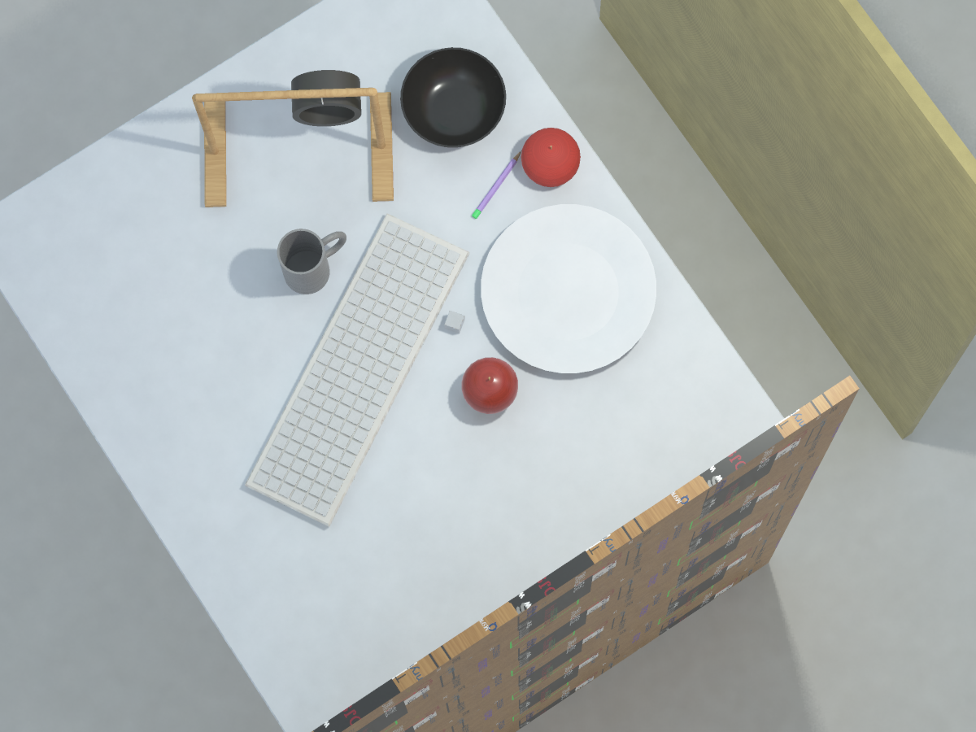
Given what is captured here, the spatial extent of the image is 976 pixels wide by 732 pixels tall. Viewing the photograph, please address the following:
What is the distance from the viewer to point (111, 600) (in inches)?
178.49

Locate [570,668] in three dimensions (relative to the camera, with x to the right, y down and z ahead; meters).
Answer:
(0.126, 0.462, 4.122)

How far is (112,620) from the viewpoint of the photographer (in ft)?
14.848

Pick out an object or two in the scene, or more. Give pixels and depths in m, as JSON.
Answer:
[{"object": "bowl", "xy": [453, 97], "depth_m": 3.848}]

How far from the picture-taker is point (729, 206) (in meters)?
4.686

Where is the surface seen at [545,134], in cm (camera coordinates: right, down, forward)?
(8.0, -32.3, 376.2)

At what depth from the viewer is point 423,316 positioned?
12.327 feet

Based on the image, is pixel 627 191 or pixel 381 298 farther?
pixel 627 191

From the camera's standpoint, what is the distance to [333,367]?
374.2 centimetres

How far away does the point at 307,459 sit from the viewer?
3711 mm

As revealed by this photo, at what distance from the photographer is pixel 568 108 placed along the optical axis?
4.733m

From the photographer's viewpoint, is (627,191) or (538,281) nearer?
(538,281)

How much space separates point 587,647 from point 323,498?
0.540 m

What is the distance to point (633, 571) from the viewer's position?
3548 mm

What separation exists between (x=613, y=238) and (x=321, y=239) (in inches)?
16.19

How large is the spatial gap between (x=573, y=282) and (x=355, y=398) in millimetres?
348

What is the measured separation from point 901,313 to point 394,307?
2.804 ft

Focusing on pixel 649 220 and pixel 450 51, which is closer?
pixel 450 51
